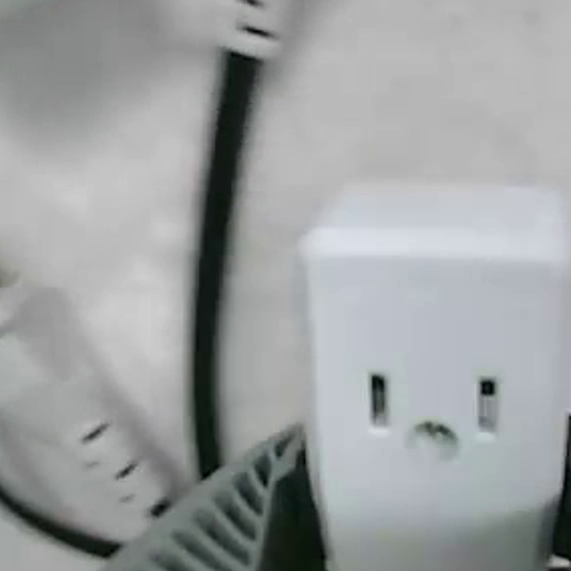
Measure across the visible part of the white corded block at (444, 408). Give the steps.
True size ≈ 3.0 cm
Edge pixels: (312, 408), (567, 408)
Size in pixels = 567 − 312 = 255 px
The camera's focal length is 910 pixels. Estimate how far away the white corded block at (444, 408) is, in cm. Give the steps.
Distance = focal length × true size / size in pixels = 910 × 3.0 / 255 = 10.7 cm
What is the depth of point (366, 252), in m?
0.099
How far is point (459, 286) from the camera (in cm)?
10.0
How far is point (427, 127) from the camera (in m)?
0.119
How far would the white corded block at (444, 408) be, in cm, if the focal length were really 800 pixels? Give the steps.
Distance = focal length × true size / size in pixels = 800 × 3.0 / 255 = 9.4 cm
